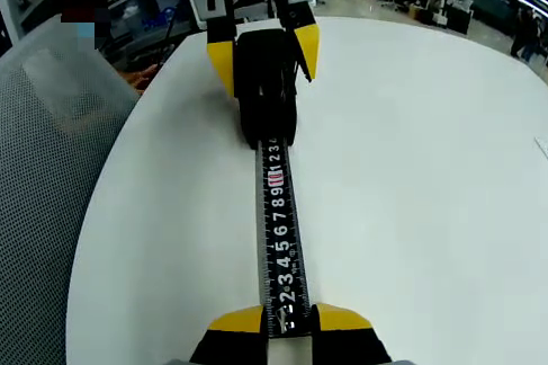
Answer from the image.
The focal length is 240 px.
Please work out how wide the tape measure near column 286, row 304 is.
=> roughly 24 mm
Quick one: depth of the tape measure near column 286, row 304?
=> It's 116 mm away.
